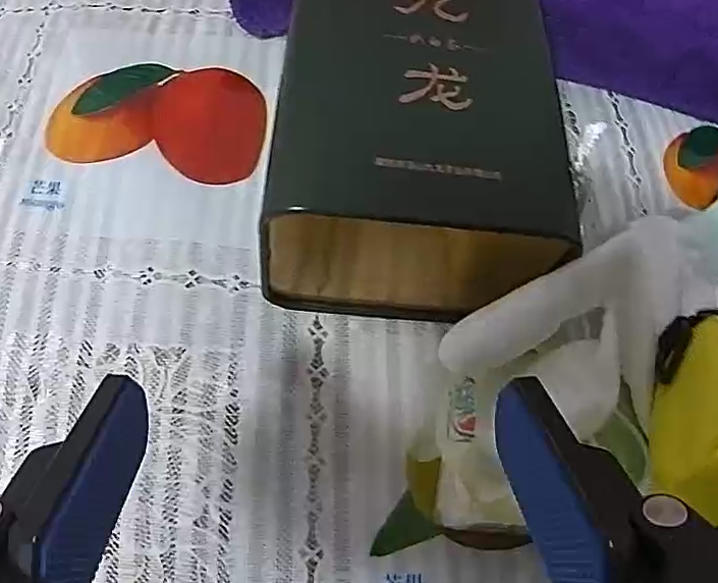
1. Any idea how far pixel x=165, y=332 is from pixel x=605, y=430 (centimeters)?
approximately 13.0 cm
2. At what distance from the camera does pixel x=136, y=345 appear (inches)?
approximately 7.2 in
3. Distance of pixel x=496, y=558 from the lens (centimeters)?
approximately 16.9 cm
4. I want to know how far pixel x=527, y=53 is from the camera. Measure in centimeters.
approximately 16.5 cm
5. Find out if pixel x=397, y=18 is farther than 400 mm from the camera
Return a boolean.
false
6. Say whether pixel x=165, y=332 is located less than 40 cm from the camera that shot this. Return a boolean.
true
